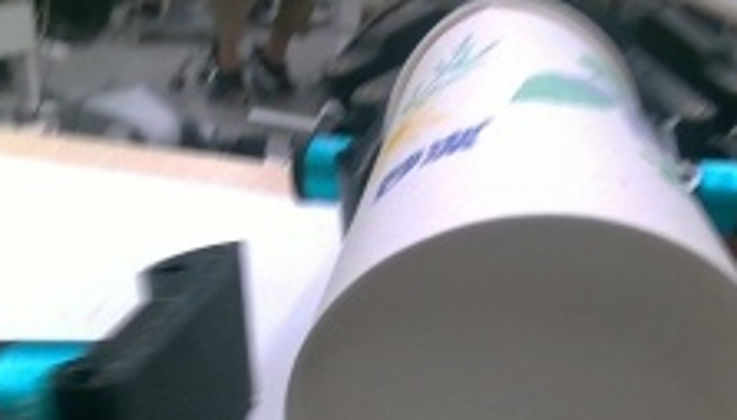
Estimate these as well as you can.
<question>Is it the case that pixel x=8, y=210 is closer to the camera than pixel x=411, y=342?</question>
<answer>Nope</answer>
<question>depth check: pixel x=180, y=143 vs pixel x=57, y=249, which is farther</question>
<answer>Pixel x=180, y=143</answer>
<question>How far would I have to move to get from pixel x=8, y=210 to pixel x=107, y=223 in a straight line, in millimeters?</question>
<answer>60 millimeters</answer>
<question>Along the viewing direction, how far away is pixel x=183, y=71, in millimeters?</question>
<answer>3347 millimeters</answer>
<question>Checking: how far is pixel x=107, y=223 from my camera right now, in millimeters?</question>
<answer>452 millimeters</answer>
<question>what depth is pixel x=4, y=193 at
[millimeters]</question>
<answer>481 millimeters</answer>
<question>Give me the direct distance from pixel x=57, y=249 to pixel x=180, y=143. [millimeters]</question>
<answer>1630 millimeters</answer>
